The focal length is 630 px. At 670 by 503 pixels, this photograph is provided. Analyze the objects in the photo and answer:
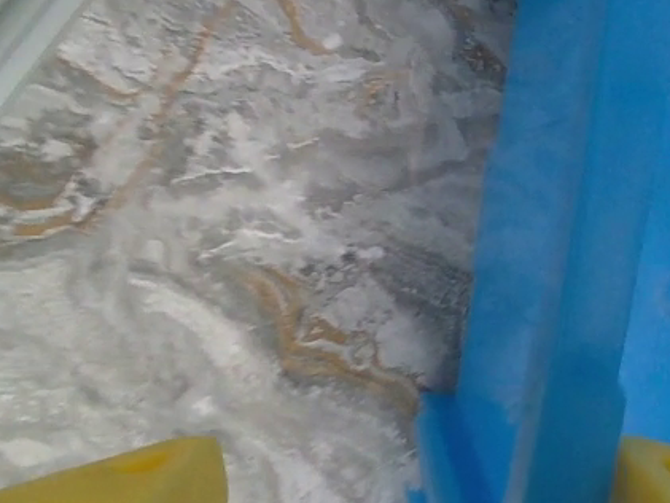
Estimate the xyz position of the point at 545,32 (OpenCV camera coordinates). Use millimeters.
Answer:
(51, -53, 146)

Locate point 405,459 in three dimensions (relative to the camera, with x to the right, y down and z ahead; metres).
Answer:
(0.022, 0.065, 0.195)

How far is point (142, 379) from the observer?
19.6cm

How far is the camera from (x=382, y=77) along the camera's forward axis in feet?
0.600

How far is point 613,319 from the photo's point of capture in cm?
7.5

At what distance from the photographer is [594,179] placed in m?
0.074

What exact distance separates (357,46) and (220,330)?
0.307ft

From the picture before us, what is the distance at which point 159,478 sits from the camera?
0.078 m

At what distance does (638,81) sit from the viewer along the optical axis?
7.2cm

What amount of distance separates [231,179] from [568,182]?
12.7 cm

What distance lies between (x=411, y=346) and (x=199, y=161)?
0.084m

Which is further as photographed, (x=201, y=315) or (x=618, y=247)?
(x=201, y=315)

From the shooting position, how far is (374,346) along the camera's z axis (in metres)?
0.192

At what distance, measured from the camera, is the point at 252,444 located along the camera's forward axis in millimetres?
197

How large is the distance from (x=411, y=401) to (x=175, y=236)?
0.087 meters

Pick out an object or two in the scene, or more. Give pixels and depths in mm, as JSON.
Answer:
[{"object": "blue bin", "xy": [556, 252], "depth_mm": 77}]

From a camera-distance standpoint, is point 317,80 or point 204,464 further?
point 317,80
